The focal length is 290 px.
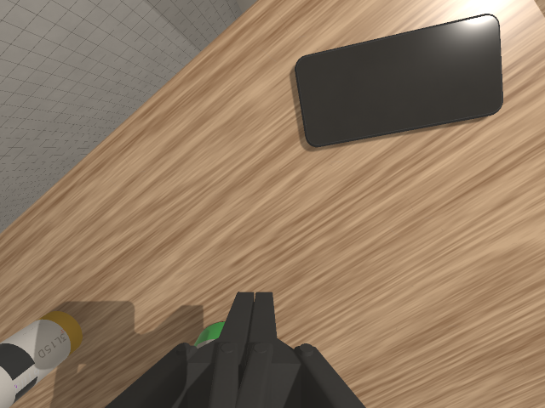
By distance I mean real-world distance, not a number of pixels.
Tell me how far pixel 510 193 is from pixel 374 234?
0.347 ft

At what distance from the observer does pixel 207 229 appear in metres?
0.255

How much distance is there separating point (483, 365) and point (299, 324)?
0.162 meters

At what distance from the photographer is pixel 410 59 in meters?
0.205

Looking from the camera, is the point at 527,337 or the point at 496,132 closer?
the point at 496,132

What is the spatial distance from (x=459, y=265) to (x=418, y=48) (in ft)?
0.564

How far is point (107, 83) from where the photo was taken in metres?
0.667

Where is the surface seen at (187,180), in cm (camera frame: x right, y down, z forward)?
(-7.4, -2.0, 24.9)

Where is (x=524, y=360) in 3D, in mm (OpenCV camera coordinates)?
(214, 133, 244)

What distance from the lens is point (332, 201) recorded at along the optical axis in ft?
0.781

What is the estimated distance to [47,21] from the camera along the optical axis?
446 millimetres

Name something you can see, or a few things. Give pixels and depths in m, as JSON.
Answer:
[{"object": "phone", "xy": [402, 82], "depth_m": 0.208}]

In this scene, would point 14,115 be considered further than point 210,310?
Yes

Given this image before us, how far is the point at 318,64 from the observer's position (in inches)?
8.37

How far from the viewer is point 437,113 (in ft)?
0.687

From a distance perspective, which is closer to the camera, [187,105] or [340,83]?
[340,83]

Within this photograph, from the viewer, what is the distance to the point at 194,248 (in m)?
0.260

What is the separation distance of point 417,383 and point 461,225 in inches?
5.88
